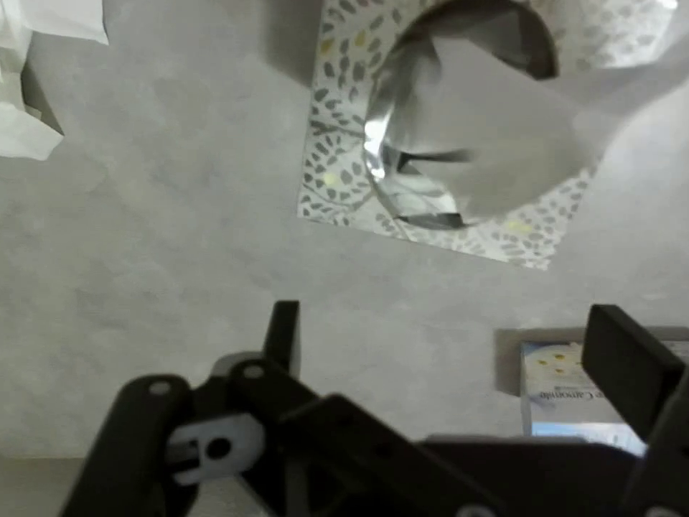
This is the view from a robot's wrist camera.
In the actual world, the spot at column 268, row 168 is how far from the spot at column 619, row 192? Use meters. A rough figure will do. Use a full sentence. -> The distance separating the spot at column 268, row 168 and the spot at column 619, row 192 is roughly 0.23 m.
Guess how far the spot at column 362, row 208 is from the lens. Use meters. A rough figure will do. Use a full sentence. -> The distance between the lens and the spot at column 362, row 208 is 0.22 m.
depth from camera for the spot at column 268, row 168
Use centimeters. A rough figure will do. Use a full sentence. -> The spot at column 268, row 168 appears at a camera distance of 37 cm.
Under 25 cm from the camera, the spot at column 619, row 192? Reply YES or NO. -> NO
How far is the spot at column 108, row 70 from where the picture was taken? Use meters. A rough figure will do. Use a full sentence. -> From where the picture was taken, the spot at column 108, row 70 is about 0.35 m away.
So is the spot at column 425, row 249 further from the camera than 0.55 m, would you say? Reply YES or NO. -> NO
